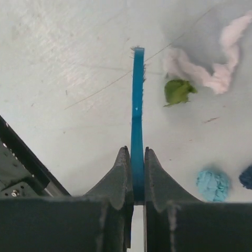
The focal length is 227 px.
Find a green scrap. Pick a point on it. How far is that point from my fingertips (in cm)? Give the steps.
Where the fingertips would meet: at (139, 152), depth: about 14.9 cm
Green scrap: at (179, 91), depth: about 28.3 cm
Forward = object depth - fingertip depth = 28.3 - 14.9 = 13.4 cm
Right of the fingertips: about 4.8 cm
Down from the fingertips: about -6.1 cm
Total distance = sqrt(forward^2 + right^2 + down^2) = sqrt(13.4^2 + 4.8^2 + (-6.1)^2) = 15.5 cm
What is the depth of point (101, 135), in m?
0.334
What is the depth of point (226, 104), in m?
0.293
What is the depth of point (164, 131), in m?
0.320
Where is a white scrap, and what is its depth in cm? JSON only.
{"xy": [220, 68], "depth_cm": 27.3}
